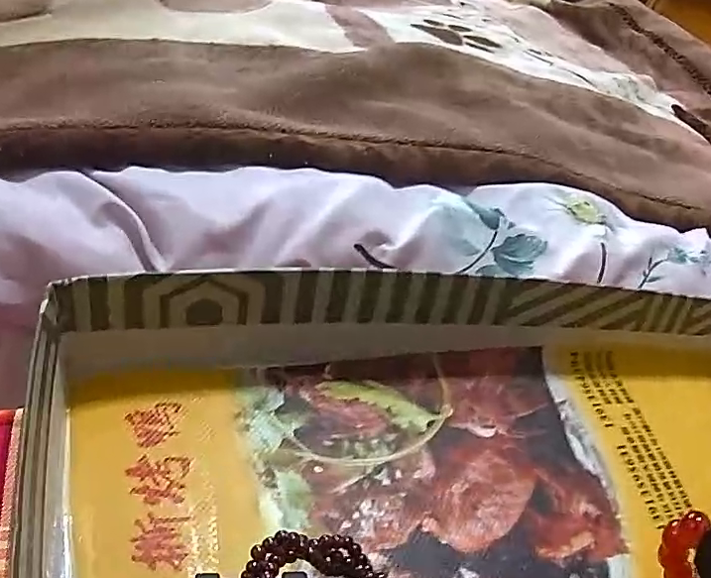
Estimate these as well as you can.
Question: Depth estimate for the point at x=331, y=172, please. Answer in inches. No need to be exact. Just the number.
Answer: 16

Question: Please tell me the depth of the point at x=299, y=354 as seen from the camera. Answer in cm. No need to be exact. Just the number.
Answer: 19

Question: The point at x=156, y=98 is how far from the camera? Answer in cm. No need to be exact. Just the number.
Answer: 43

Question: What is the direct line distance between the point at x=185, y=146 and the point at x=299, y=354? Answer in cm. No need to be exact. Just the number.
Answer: 24

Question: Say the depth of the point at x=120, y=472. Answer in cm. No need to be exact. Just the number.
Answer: 15

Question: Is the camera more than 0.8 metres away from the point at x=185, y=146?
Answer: No

